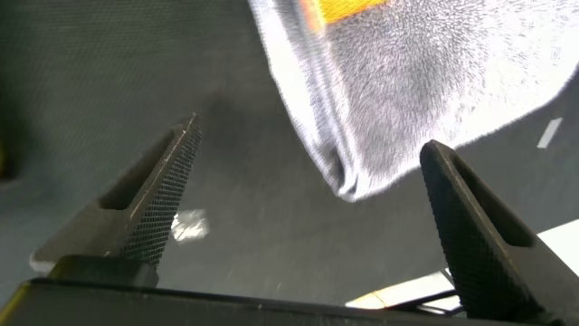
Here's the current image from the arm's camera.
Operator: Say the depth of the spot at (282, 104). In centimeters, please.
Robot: 15.7
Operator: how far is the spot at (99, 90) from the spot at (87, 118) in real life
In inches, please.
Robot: 0.6
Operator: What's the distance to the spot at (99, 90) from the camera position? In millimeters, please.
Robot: 127
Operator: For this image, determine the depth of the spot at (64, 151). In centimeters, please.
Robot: 13.6
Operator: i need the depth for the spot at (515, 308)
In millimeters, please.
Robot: 67
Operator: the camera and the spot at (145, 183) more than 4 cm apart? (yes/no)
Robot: Yes.
